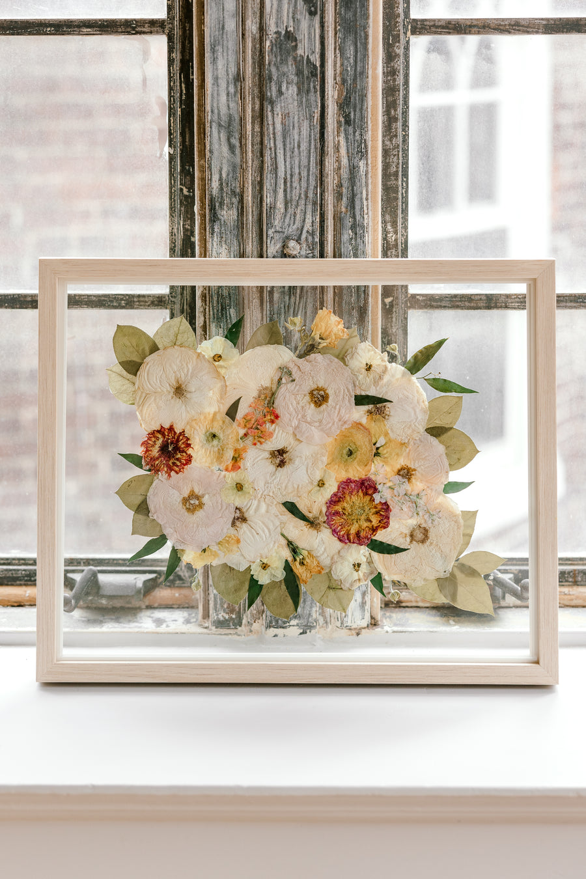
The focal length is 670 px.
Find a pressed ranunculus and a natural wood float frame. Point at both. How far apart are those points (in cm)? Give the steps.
Pressed ranunculus: at (422, 544), depth ≈ 57.3 cm
Natural wood float frame: at (297, 277), depth ≈ 58.1 cm
Offset across the image ≈ 25.4 cm
Depth offset = 58.1 - 57.3 = 0.8 cm
Straight-line distance = √(offset across the image² + depth offset²) = √(25.4² + 0.8²) = 25.4 cm
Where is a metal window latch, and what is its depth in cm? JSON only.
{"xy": [107, 588], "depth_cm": 61.3}
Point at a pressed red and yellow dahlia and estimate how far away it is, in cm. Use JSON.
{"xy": [357, 512], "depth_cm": 57.0}
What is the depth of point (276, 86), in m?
0.604
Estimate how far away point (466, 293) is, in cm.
60.8
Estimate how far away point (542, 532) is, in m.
0.578
